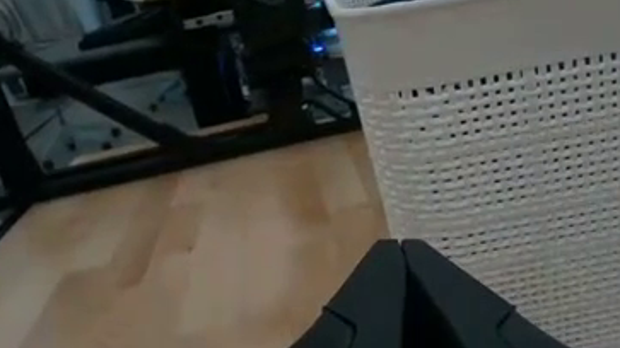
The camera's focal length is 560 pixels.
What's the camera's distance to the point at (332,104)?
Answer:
75.7 cm
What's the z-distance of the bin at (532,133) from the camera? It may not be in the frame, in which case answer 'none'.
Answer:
17.5 cm
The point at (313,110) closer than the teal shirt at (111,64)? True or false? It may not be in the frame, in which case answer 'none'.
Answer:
none
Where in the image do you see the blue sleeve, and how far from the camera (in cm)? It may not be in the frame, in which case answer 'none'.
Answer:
none
